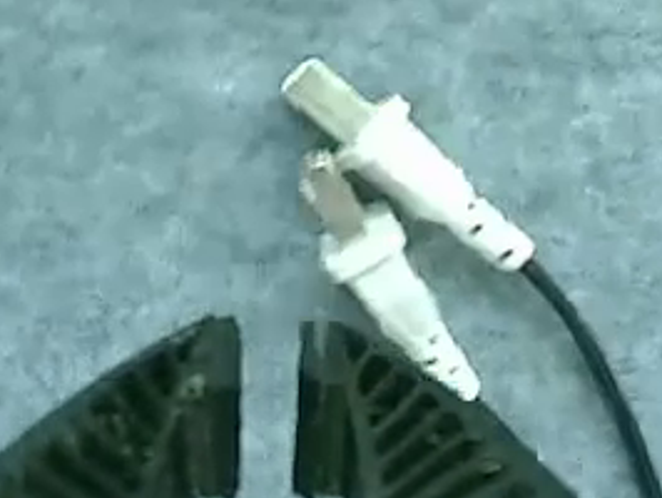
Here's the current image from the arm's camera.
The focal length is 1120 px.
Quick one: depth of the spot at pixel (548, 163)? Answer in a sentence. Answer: Looking through the camera, the spot at pixel (548, 163) is about 21.5cm away.
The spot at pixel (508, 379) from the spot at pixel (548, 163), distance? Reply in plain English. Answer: Straight-line distance, the spot at pixel (508, 379) to the spot at pixel (548, 163): 4.2cm.
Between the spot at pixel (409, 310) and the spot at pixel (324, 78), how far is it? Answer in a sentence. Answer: The distance of the spot at pixel (324, 78) from the spot at pixel (409, 310) is about 4.5cm.
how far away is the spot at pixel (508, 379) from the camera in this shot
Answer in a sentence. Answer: From the viewpoint of this photo, the spot at pixel (508, 379) is 21.5cm away.
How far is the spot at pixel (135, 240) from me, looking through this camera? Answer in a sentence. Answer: The z-distance from the camera to the spot at pixel (135, 240) is 20.7cm.
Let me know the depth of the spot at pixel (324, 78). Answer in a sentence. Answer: The spot at pixel (324, 78) lies at roughly 20.6cm from the camera.
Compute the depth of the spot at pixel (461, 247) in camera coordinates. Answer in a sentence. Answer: The spot at pixel (461, 247) is at a depth of 21.3cm.
